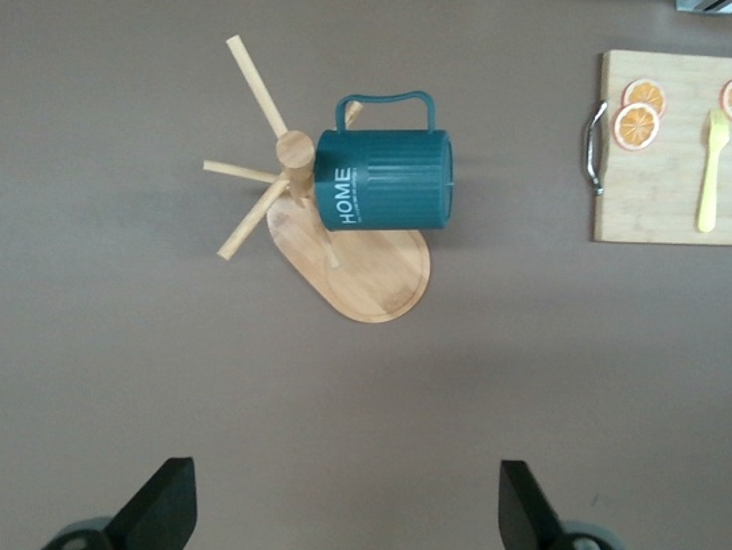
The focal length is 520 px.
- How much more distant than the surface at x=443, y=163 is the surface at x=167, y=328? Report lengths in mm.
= 233
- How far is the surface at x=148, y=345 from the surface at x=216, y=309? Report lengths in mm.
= 90
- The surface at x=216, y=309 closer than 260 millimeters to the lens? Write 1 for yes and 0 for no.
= 0
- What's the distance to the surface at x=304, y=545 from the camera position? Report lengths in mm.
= 642
